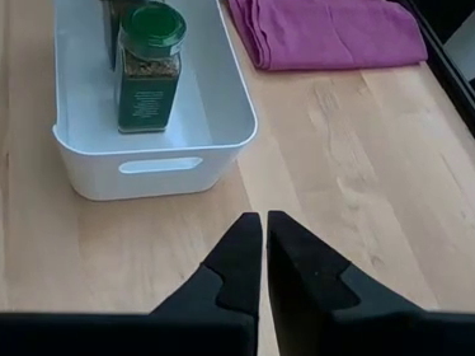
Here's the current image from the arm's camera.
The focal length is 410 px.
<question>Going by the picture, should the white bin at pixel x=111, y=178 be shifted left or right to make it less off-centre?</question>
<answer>right</answer>
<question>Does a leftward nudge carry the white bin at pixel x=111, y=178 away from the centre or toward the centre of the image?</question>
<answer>away from the centre</answer>
